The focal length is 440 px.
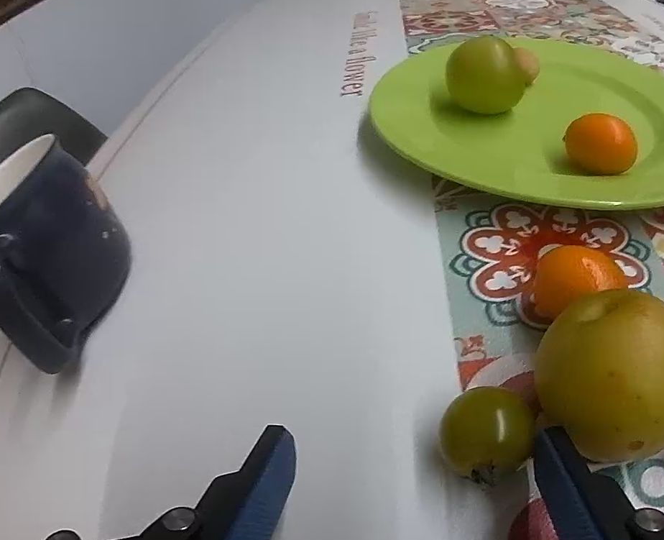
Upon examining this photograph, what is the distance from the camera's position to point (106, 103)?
1.039 meters

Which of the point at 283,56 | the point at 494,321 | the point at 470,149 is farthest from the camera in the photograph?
the point at 283,56

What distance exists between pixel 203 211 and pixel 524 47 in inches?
10.40

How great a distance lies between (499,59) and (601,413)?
203 mm

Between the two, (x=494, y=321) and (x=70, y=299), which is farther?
(x=70, y=299)

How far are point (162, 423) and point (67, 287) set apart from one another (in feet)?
0.280

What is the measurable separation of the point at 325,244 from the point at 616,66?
0.844 ft

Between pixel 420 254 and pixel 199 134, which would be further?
pixel 199 134

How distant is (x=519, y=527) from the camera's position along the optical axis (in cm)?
10.5

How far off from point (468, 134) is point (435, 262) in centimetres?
9.6

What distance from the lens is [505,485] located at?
0.115m

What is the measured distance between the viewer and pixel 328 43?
1.399 feet

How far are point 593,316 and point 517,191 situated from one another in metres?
0.085

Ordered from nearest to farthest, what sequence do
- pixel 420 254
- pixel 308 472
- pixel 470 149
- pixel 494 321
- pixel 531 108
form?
pixel 308 472, pixel 494 321, pixel 420 254, pixel 470 149, pixel 531 108

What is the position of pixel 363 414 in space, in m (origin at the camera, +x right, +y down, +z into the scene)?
(0.010, 0.049, 0.144)

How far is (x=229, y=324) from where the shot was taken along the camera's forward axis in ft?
0.616

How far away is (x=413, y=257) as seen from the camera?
0.617ft

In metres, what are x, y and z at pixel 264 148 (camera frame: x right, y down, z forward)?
(-0.047, -0.081, 0.287)

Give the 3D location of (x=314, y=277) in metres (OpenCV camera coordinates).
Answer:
(-0.008, 0.003, 0.194)

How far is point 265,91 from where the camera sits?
36.3 centimetres

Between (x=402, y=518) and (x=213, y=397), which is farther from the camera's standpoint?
(x=213, y=397)

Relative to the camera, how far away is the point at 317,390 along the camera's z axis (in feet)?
0.510

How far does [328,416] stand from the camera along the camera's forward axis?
0.483 ft
